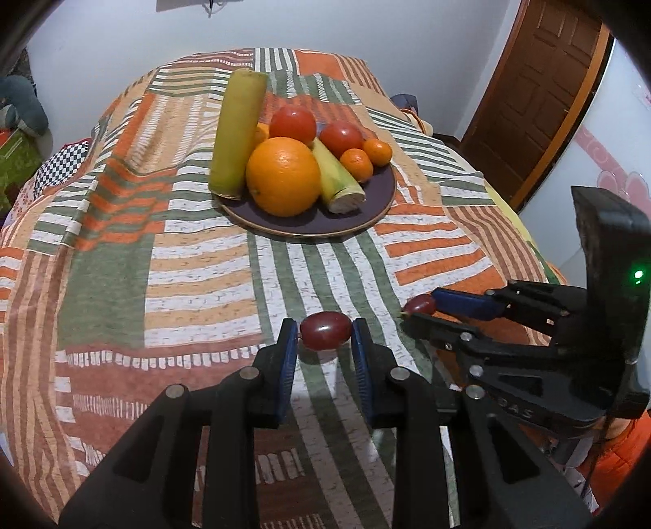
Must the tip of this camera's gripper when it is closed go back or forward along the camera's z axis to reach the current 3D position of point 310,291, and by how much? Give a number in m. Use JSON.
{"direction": "forward", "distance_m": 0.044}

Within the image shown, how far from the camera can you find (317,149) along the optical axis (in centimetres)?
22.5

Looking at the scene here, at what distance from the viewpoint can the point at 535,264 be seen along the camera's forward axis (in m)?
0.246

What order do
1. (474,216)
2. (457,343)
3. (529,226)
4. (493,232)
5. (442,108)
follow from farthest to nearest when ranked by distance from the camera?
1. (442,108)
2. (529,226)
3. (474,216)
4. (493,232)
5. (457,343)

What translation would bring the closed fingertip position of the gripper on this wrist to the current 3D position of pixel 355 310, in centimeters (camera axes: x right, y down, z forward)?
(2.1, -0.2, 4.1)

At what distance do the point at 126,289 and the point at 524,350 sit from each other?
0.860ft

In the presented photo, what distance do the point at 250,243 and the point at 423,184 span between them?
221mm

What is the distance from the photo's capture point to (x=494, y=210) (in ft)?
0.997

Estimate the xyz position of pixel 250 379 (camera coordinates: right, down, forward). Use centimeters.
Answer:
(-2.6, 3.9, 7.5)

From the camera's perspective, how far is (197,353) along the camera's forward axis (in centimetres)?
13.5

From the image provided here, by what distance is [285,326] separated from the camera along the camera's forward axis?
113mm

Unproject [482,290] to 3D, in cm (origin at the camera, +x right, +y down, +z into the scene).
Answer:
(14.2, 2.5, 19.4)

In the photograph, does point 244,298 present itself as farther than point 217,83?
No

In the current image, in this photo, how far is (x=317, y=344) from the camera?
12.2 cm

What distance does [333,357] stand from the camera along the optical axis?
0.148 meters

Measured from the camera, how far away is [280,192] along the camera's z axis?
0.179m

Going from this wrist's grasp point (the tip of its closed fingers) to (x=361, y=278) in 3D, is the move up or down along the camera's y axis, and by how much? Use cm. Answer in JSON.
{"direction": "up", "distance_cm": 2.3}

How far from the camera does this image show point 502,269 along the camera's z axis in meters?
0.231

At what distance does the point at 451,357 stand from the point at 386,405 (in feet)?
0.364

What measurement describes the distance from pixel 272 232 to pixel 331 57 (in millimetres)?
615

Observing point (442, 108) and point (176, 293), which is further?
point (442, 108)

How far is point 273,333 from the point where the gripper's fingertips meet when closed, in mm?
41

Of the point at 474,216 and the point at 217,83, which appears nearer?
the point at 474,216

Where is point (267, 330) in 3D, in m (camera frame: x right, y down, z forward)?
(-0.037, 0.043, 0.153)

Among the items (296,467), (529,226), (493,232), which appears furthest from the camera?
(529,226)

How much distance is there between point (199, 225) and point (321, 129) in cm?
19.9

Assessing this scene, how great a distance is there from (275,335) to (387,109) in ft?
1.685
